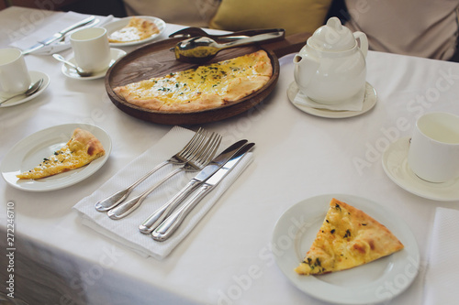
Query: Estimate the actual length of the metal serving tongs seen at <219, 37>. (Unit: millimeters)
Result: 242
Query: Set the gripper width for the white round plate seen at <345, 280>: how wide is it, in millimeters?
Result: 178
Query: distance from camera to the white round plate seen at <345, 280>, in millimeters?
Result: 687
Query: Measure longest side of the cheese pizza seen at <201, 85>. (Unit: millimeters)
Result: 265
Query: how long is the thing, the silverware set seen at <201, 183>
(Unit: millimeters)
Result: 225
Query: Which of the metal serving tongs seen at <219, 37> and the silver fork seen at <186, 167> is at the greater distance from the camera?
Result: metal serving tongs
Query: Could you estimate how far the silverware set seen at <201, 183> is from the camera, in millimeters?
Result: 830
